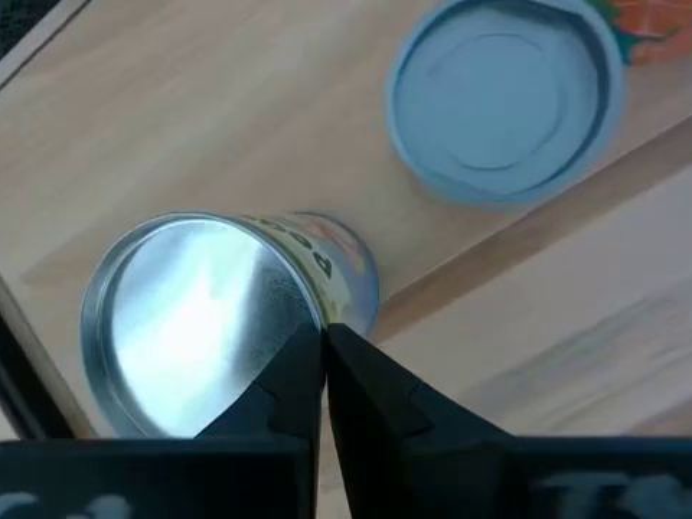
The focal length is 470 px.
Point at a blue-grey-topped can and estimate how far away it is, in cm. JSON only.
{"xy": [506, 81], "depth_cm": 14.0}
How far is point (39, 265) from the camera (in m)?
0.252
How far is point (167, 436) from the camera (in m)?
0.123
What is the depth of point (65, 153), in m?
0.241
